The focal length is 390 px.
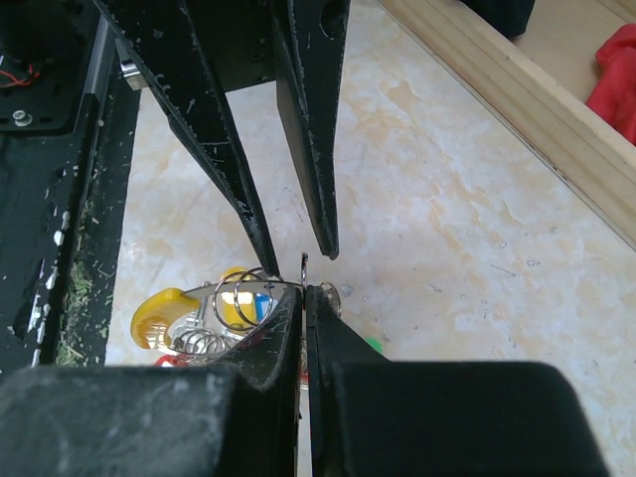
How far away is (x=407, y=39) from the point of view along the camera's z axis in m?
0.401

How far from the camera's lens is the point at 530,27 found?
1.350 feet

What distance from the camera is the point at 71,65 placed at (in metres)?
0.352

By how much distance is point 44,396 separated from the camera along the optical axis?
0.105ft

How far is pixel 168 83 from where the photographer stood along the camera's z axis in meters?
0.100

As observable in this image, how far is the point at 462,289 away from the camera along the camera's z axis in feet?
0.933

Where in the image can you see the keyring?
[238,296]

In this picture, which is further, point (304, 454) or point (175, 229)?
point (175, 229)

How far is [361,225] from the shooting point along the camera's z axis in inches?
11.97

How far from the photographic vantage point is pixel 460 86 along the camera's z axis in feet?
1.227

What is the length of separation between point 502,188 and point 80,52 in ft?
1.316

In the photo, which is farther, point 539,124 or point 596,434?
point 539,124

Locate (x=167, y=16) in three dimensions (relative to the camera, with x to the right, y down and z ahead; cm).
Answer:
(-3.6, -5.3, 9.1)

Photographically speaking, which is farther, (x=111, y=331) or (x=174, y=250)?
(x=174, y=250)

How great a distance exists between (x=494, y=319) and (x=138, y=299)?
251 millimetres

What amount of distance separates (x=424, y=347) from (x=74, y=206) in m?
0.287

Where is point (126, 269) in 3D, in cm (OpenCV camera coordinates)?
(-13.8, 2.0, 28.0)

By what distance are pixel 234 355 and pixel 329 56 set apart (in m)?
0.083
